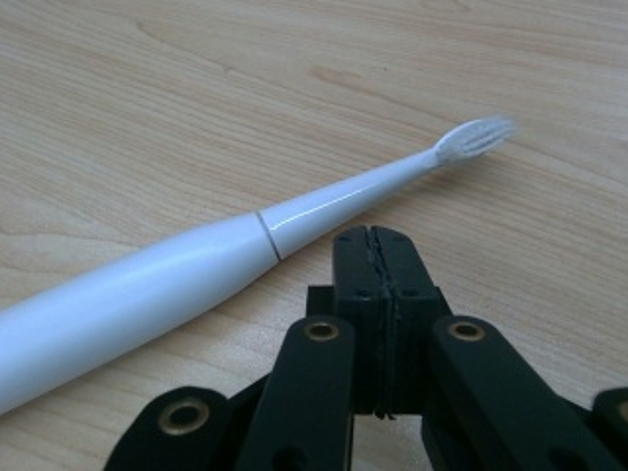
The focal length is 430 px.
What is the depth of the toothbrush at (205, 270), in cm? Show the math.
True span ~ 2.2 cm
Endpoints: (187, 232), (221, 301)
Span in the image = sqrt((221 - 187)**2 + (301 - 232)**2) = 77 px
Distance from the camera = focal length * true span / span in the image = 430 * 2.2 / 77 = 12.3 cm
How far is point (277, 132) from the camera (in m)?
0.159
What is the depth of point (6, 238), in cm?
14.6
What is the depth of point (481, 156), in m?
0.147
